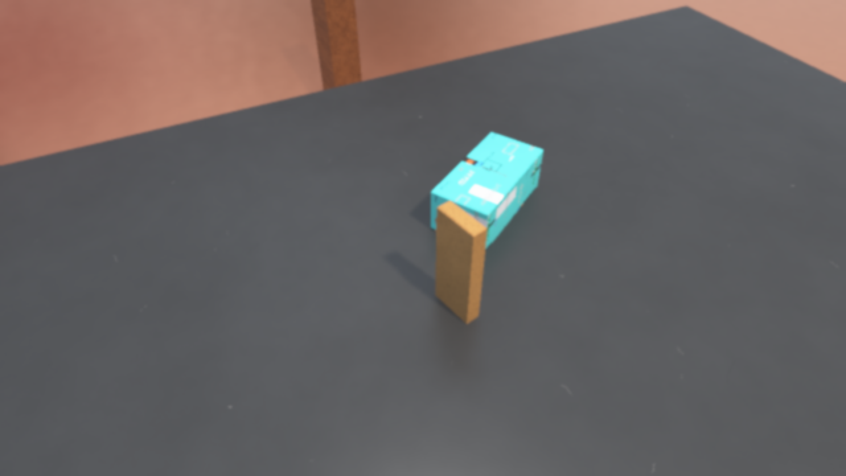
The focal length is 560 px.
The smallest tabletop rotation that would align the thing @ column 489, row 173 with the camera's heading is 33°.
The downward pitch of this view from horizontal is 44°.
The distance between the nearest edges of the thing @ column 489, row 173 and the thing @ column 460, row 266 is 4.6 cm.
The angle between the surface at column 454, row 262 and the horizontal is 90°.
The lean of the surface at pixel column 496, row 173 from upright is 90°.
